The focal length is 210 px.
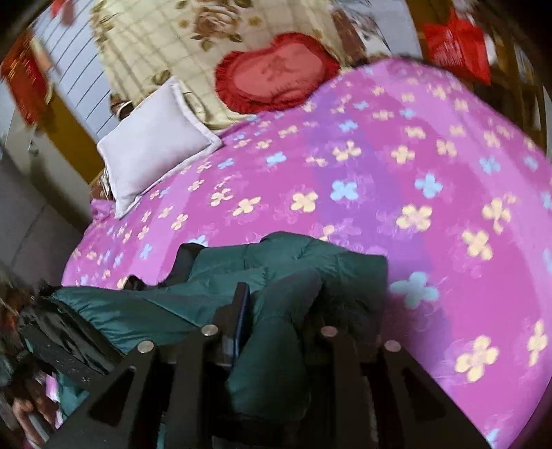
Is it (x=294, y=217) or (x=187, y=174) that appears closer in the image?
(x=294, y=217)

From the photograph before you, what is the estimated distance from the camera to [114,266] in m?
0.407

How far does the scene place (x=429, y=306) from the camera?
0.426 feet

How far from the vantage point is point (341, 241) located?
0.684 feet

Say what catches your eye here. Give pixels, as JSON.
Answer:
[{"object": "jacket", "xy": [207, 276]}]

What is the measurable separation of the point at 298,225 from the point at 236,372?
199mm

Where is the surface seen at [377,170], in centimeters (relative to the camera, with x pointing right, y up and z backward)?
(14.7, 8.7, -24.3)

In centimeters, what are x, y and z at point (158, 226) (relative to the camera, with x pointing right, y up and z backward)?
(-22.6, 1.9, -40.4)

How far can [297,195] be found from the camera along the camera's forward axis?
0.909ft

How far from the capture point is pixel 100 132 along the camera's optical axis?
81.4cm

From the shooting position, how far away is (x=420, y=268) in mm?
152

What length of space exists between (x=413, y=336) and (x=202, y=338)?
0.156 m

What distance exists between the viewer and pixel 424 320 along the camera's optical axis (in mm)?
126

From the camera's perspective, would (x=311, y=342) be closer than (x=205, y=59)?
Yes

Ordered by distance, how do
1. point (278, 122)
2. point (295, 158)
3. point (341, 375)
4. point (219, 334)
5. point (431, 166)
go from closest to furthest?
point (341, 375)
point (219, 334)
point (431, 166)
point (295, 158)
point (278, 122)

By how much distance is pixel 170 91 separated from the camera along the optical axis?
57.5cm

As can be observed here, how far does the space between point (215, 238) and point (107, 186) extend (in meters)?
0.824

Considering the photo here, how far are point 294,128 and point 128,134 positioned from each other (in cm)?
57.7
